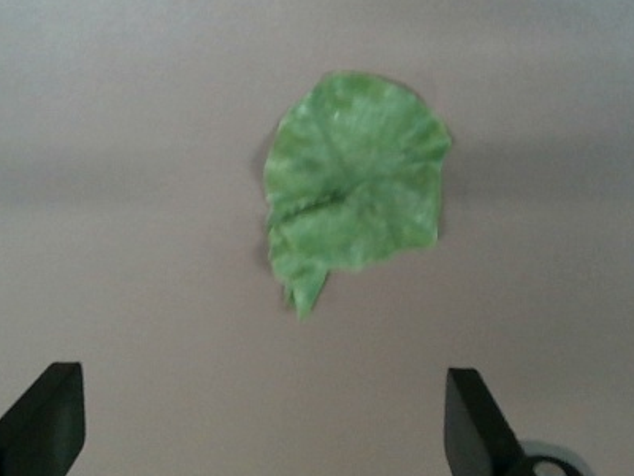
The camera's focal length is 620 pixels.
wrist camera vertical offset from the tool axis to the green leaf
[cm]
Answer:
5.4 up
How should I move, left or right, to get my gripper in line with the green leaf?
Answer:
right
